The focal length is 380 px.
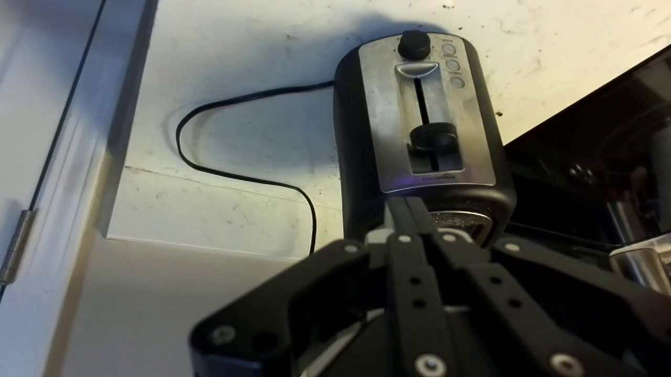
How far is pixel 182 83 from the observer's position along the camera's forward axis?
1.399ft

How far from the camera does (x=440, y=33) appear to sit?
359 millimetres

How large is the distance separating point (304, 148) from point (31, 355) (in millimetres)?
410

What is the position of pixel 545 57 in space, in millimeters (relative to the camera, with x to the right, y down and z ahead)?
(228, -145, 420)

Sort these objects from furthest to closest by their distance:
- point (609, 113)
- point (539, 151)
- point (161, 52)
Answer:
1. point (609, 113)
2. point (539, 151)
3. point (161, 52)

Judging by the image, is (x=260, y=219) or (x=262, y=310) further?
(x=260, y=219)

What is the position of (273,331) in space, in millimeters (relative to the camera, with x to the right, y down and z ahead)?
(-15, 33, 88)

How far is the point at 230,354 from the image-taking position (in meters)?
0.08

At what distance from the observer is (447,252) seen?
0.395 feet

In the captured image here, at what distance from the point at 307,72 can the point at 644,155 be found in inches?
45.51

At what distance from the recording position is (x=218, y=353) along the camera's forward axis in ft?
0.26

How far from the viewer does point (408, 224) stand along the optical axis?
0.461 ft

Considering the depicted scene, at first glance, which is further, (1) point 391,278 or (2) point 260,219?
(2) point 260,219

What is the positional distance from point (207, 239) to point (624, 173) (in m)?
1.21

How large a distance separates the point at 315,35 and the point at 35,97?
18.04 inches

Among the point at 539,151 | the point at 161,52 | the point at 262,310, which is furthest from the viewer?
the point at 539,151

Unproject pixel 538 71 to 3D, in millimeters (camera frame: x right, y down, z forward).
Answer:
(230, -135, 441)

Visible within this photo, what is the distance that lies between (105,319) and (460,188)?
474 millimetres

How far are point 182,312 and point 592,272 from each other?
0.55m

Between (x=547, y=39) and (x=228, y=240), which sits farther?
(x=228, y=240)

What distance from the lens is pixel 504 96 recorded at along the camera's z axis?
47.4 centimetres

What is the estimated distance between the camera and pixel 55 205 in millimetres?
515

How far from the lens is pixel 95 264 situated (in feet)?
1.69
